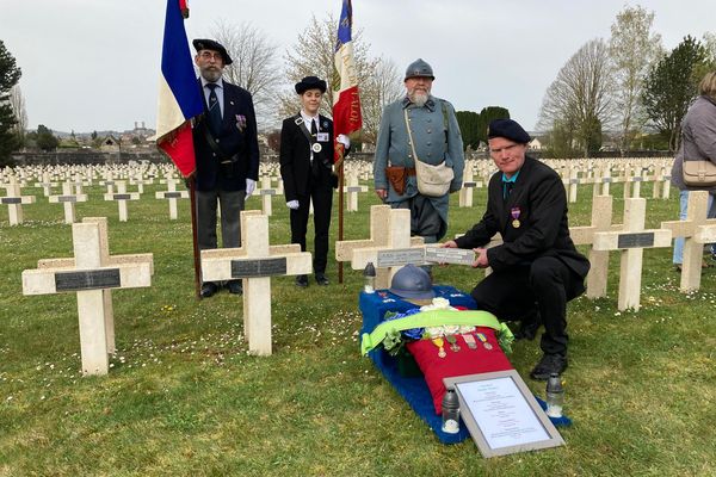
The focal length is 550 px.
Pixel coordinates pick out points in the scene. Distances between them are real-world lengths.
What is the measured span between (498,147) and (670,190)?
636 inches

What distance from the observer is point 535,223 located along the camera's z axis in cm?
354

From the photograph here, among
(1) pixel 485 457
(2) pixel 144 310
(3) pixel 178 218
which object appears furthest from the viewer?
(3) pixel 178 218

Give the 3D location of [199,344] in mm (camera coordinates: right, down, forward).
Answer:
(-1207, 806, 4199)

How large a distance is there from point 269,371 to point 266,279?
62cm

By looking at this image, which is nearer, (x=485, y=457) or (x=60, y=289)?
(x=485, y=457)

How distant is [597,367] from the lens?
362 cm

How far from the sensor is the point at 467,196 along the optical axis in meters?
14.2

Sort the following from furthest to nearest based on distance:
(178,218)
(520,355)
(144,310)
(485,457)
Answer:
(178,218), (144,310), (520,355), (485,457)

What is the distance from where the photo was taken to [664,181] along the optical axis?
16.1 meters

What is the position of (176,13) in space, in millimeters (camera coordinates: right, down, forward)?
(-1491, -1843, 4508)

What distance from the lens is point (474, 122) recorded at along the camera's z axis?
5738 centimetres

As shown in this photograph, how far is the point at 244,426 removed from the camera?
294cm

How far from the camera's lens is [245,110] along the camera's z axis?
5.45m

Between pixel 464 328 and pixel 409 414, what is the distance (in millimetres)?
569

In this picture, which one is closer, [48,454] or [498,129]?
[48,454]

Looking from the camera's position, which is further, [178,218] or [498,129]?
[178,218]

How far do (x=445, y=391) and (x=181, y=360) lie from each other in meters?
2.00

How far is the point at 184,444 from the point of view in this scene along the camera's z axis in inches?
109

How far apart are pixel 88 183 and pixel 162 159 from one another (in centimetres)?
2684

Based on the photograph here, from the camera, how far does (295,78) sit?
26641 millimetres

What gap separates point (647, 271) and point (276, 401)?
16.0ft

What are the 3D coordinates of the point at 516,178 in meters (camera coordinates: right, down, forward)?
(1.06, -0.40, 3.69)
